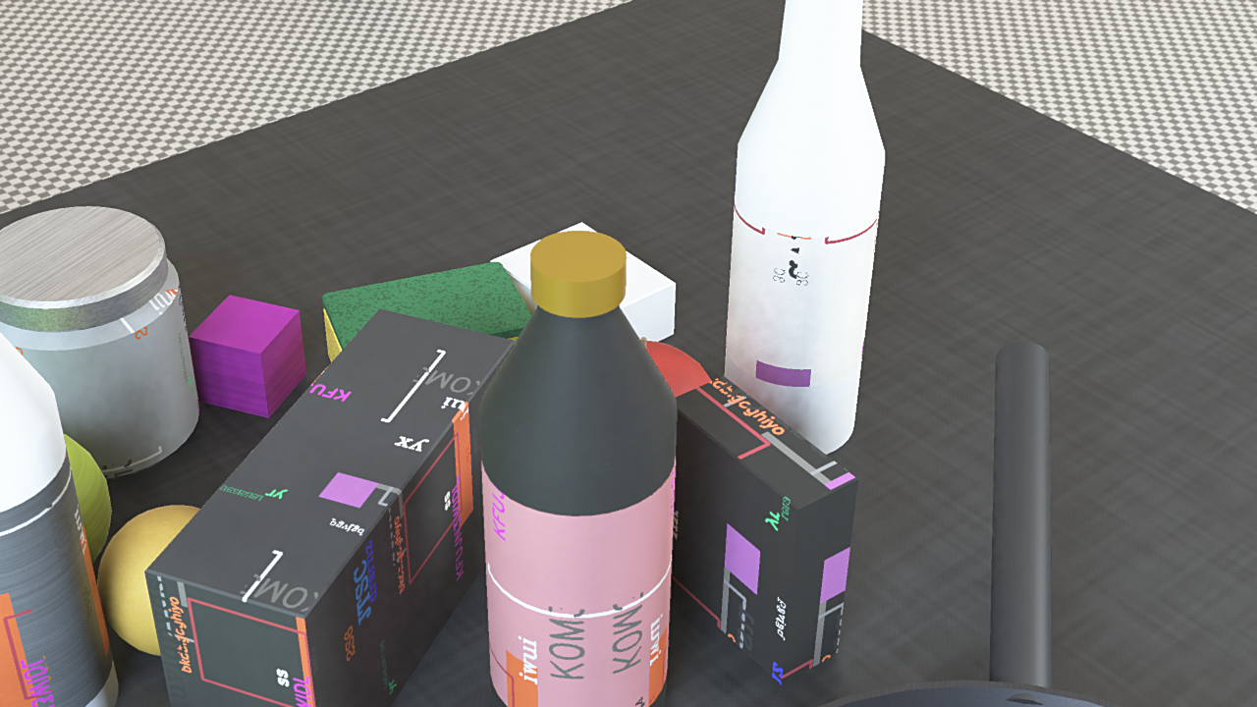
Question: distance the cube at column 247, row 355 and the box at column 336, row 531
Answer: 7.9 in

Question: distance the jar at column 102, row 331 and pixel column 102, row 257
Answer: 1.3 in

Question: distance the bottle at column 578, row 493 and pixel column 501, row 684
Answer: 4.2 in

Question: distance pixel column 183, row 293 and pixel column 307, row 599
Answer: 13.5 in

